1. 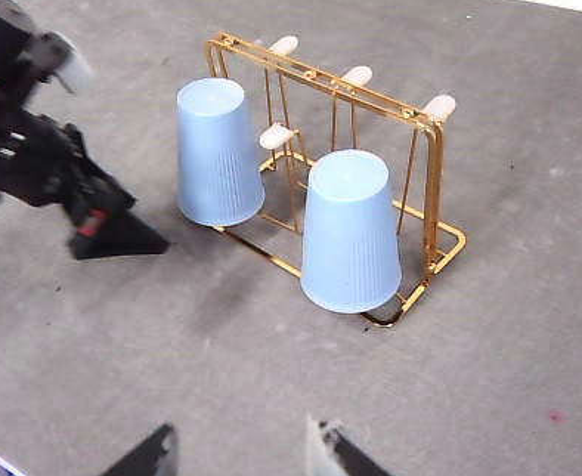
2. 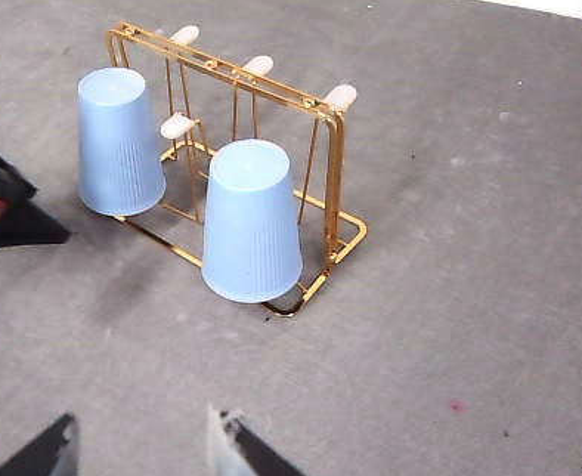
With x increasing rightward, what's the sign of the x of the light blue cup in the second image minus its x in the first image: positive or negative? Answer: negative
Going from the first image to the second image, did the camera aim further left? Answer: no
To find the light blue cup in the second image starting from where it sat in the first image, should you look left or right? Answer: left
